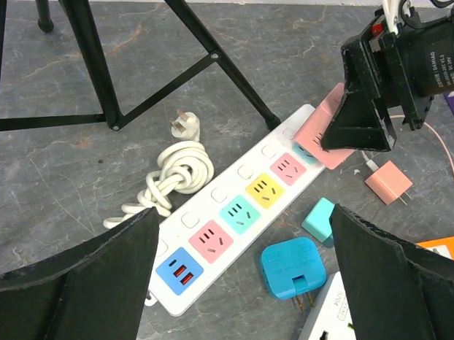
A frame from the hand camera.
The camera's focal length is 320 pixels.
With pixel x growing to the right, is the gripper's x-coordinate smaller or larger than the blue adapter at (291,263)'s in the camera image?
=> smaller
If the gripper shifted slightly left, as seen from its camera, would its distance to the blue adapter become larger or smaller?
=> larger
